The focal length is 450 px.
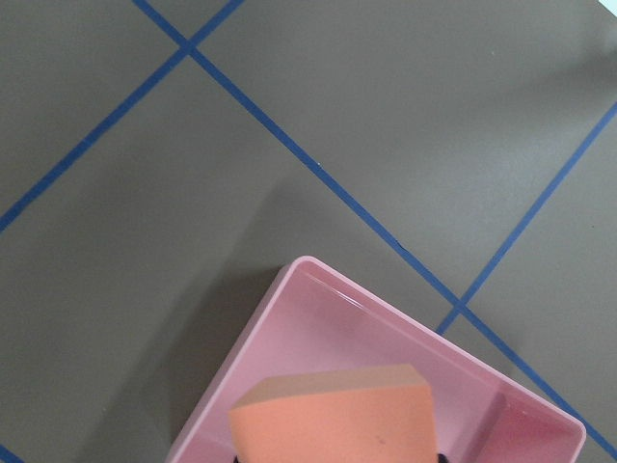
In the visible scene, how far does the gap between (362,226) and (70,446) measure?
0.357 metres

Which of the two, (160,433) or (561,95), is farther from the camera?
(561,95)

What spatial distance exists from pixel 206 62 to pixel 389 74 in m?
0.196

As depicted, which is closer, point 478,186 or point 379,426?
point 379,426

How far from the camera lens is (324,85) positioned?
47.7 centimetres

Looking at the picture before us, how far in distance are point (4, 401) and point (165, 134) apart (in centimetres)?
29.2

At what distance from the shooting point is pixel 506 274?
0.515 meters

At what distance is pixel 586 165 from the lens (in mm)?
538

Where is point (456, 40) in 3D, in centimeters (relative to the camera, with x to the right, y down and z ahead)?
(16.8, -22.0, 50.8)

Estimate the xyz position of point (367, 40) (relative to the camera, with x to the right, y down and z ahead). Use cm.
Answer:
(6.5, -21.1, 48.7)

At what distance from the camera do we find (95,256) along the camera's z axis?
43.0 cm

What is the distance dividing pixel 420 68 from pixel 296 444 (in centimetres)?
45.4

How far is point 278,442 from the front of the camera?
0.472 feet

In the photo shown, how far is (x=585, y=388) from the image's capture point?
53.3 centimetres

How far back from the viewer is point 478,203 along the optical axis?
0.510m

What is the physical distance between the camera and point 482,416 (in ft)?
1.650

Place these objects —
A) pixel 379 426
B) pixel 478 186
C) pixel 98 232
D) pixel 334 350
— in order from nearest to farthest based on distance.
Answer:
pixel 379 426 < pixel 98 232 < pixel 334 350 < pixel 478 186

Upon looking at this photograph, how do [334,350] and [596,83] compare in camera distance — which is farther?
[596,83]

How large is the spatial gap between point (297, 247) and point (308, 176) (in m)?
0.076

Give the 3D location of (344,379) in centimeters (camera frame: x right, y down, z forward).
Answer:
(1.3, 5.1, 15.5)

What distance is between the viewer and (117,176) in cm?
43.5

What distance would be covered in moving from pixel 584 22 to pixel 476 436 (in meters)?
0.507

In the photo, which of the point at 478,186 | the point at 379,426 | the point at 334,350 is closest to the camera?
the point at 379,426
